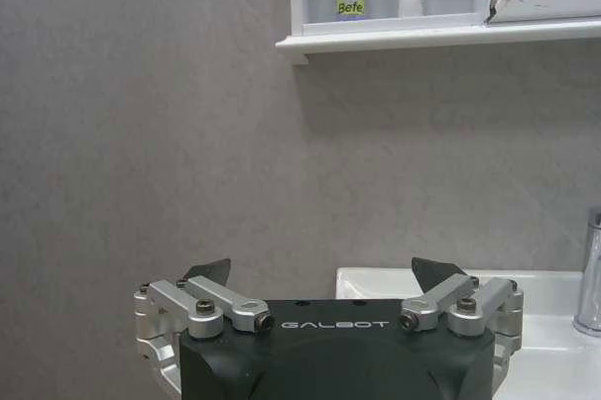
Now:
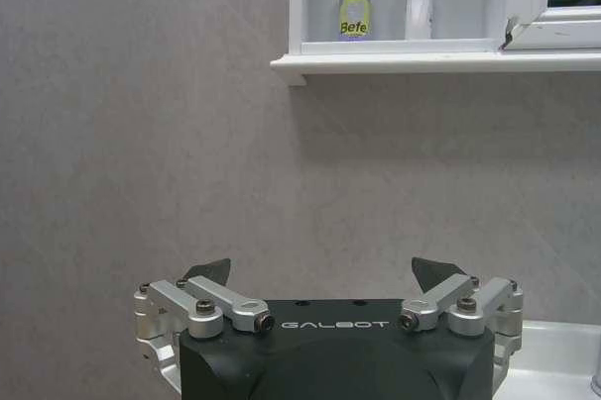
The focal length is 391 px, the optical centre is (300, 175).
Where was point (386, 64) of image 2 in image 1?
[381, 41]
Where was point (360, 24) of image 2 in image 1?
[356, 4]
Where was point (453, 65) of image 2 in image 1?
[443, 39]
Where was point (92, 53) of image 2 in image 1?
[106, 43]
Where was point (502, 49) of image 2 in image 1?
[487, 22]
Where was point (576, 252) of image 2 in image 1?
[561, 207]
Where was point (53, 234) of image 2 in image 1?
[80, 213]
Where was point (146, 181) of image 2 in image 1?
[164, 160]
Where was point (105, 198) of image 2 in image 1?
[127, 178]
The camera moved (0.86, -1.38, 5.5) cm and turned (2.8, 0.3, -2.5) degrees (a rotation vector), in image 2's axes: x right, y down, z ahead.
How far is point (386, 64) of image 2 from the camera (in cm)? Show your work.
Same point in image 1: (381, 41)
Lens distortion: small
Without the rotation = (381, 41) rotated by (-2.8, -0.3, 2.5) degrees = (383, 66)
Shift in x = 383 - 386 = -3 px, too small to triangulate
Depth by eye ≈ 49.5 cm
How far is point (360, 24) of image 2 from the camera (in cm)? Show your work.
Same point in image 1: (356, 4)
Lens distortion: small
Without the rotation = (356, 4) rotated by (-2.8, -0.3, 2.5) degrees = (360, 29)
Shift in y = 29 - 24 = 5 px, too small to triangulate
Depth by eye ≈ 54.9 cm
